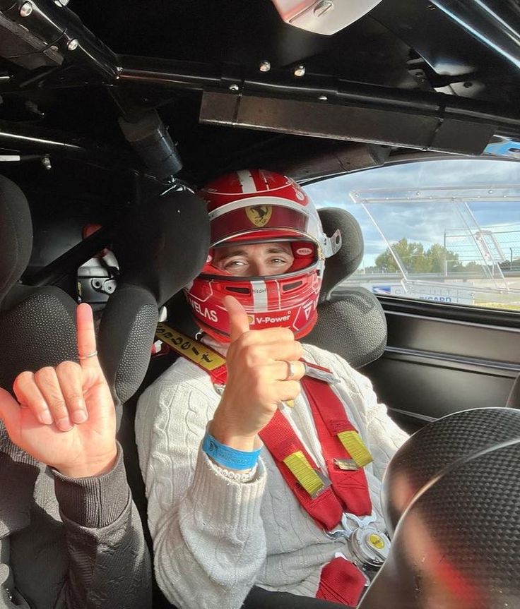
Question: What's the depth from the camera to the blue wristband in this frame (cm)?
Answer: 104.0 centimetres

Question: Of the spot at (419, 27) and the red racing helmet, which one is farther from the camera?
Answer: The red racing helmet

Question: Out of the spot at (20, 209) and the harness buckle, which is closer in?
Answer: The spot at (20, 209)

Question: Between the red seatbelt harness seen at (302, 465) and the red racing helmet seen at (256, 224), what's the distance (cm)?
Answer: 39.2 centimetres

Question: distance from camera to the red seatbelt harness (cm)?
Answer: 125.7 centimetres

